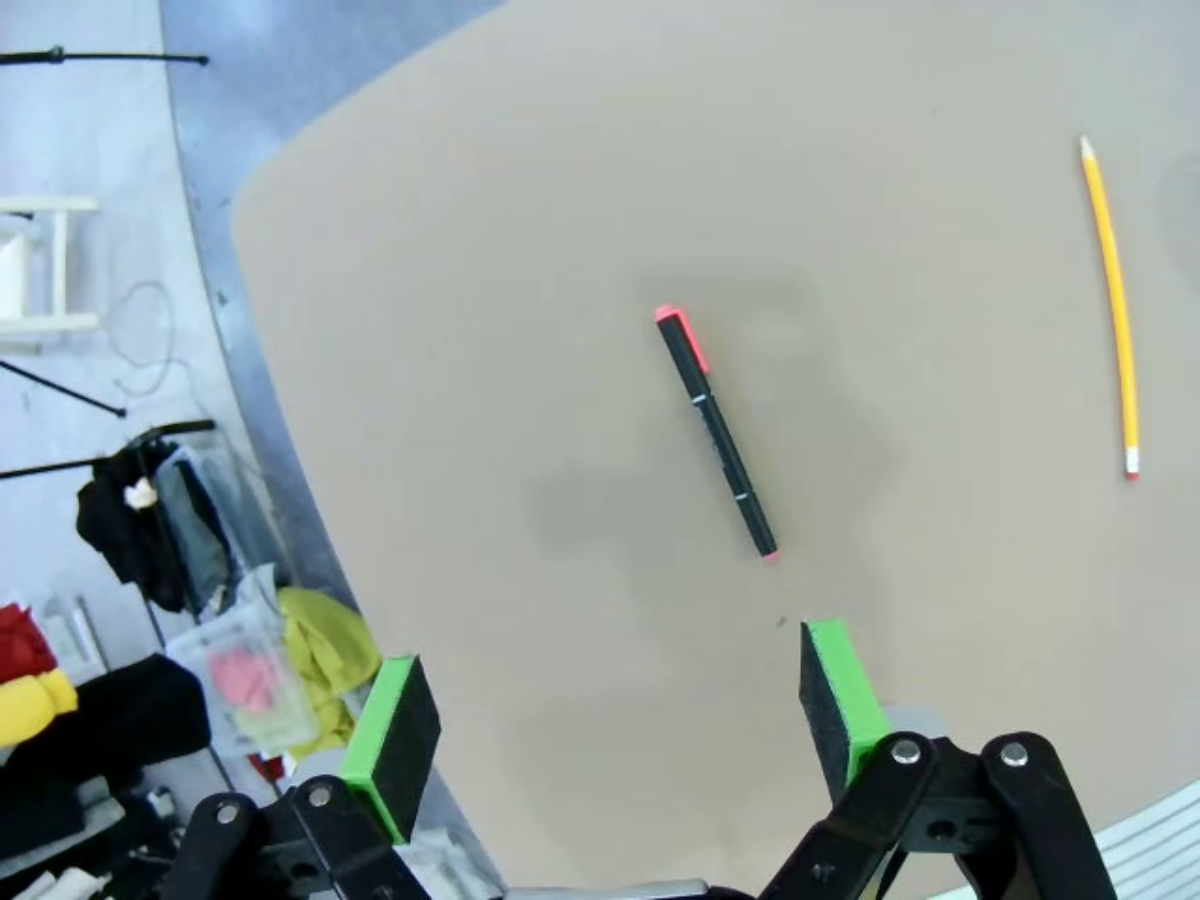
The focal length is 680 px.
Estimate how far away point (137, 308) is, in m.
1.661
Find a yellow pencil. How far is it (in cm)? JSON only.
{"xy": [1084, 149], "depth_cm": 26.7}
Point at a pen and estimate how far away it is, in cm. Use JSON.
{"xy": [672, 323], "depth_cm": 32.8}
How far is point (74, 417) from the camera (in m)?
1.806
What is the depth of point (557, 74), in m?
0.335
